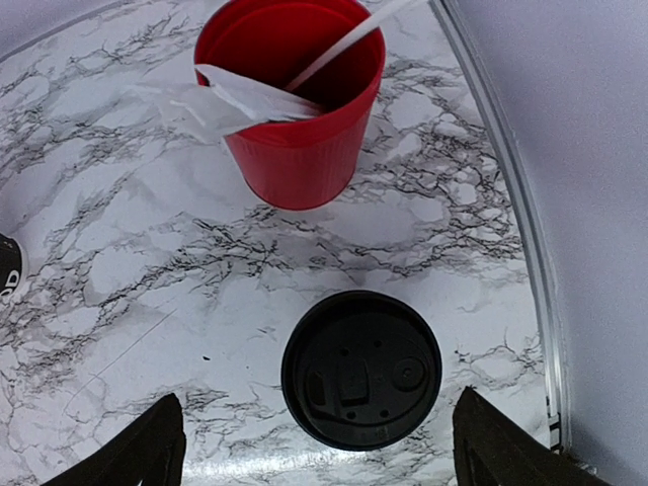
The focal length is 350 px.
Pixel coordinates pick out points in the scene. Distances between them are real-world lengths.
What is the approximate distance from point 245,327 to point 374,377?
5.83 inches

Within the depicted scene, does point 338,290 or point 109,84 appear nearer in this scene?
point 338,290

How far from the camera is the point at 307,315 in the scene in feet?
0.583

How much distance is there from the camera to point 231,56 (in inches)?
7.84

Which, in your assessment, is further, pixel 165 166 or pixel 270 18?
pixel 165 166

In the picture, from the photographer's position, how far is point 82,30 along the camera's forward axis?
1.130ft

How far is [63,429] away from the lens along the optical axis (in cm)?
26.0

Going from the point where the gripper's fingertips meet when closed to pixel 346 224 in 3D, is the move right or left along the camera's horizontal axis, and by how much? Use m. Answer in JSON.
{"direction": "right", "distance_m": 0.026}

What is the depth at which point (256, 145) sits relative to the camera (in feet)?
0.590

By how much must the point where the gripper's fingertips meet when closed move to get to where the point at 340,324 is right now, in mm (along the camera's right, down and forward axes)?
(11, -9, 79)

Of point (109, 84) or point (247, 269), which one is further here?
point (109, 84)

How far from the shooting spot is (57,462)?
0.252 m

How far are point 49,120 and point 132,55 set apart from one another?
0.424 feet

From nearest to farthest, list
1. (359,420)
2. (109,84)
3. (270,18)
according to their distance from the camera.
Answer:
1. (359,420)
2. (270,18)
3. (109,84)

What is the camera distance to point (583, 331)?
11.18 inches

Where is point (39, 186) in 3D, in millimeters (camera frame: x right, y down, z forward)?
(-309, -60, 305)

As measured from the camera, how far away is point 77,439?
0.259m

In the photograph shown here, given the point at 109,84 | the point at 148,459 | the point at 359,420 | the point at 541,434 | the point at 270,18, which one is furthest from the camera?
the point at 109,84

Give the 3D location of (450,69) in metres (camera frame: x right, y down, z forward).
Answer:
(0.148, -0.188, 0.334)

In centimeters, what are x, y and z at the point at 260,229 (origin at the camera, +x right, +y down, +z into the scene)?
(-4.7, -0.9, 30.0)

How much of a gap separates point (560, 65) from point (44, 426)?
656 millimetres

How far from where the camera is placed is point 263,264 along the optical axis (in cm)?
29.4

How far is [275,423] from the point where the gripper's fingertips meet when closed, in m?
0.209

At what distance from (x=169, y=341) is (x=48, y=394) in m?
0.168

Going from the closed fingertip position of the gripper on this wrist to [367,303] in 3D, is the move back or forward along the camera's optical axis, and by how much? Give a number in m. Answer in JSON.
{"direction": "forward", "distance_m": 0.081}

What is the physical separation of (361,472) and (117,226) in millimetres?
321

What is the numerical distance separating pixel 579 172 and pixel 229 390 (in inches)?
15.27
